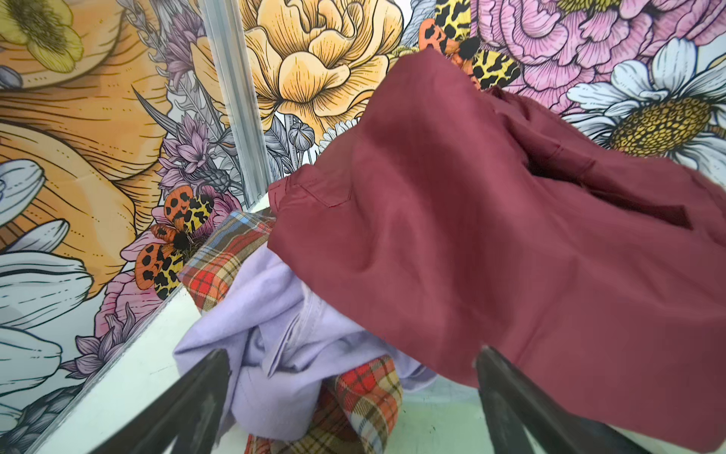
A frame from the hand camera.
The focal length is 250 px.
In the left-right direction, how far is the lavender cloth seen at (291, 342) from the fingers? Roughly is fine. -> 34 mm left
After going 70 mm forward, am I still short of the lavender cloth seen at (291, 342)? (yes/no) -> No
